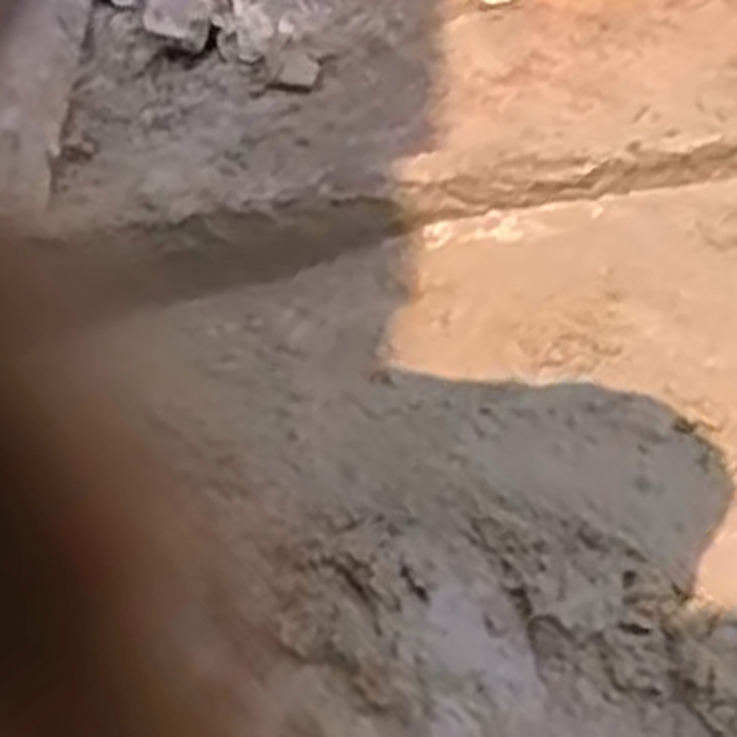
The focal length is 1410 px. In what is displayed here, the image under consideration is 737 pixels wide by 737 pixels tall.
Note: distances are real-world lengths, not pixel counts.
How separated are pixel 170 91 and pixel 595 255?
706 millimetres

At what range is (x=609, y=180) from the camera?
4.203 feet

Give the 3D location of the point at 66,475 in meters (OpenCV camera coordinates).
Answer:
(-0.238, 0.084, 1.114)

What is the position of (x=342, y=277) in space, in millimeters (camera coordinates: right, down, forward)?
(-24, -84, 1310)

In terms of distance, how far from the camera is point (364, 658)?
2.982ft

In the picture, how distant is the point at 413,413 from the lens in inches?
42.29

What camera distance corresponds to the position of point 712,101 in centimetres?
155.5

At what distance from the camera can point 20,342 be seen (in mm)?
1230

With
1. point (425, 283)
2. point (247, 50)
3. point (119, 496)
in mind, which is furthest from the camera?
point (247, 50)

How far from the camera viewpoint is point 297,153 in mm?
1564

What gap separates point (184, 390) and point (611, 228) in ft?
1.316

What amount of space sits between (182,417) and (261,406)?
3.09 inches

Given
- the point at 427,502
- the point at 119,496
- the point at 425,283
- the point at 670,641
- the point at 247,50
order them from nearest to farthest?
the point at 670,641, the point at 427,502, the point at 119,496, the point at 425,283, the point at 247,50

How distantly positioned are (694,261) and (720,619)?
0.421m

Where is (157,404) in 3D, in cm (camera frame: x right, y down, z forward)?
(-18.3, 3.1, 122.3)

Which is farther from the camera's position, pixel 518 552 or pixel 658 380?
pixel 658 380

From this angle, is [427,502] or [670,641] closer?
[670,641]

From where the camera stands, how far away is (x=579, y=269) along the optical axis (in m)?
1.203

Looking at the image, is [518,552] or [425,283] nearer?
[518,552]

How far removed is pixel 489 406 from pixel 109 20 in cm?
101.6

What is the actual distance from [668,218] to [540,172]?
0.123m

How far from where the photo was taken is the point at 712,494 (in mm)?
927

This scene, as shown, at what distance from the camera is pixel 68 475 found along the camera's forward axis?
1.113 metres
